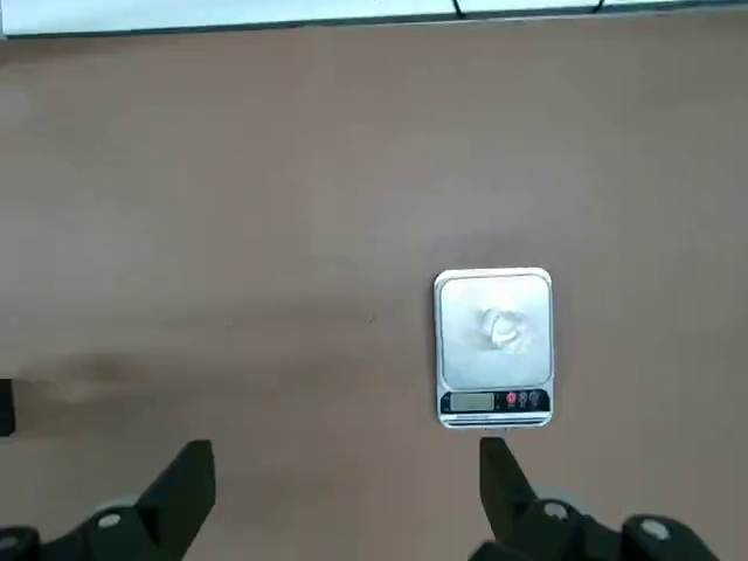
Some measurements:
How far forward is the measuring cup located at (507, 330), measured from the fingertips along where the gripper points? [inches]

15.6 inches ahead.

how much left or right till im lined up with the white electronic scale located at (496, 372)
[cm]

Around 15.7 centimeters to the right.

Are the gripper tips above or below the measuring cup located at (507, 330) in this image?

In the image, the gripper tips are below the measuring cup located at (507, 330).

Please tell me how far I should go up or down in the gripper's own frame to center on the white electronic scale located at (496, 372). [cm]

The gripper should go 10.4 centimeters down.

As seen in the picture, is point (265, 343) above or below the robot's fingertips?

In the picture, point (265, 343) is above the robot's fingertips.

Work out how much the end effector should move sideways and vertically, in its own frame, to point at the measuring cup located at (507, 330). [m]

Move the gripper 0.169 meters to the right and 0.050 meters down.

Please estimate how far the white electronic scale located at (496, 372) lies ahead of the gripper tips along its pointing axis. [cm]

39.8 centimeters.

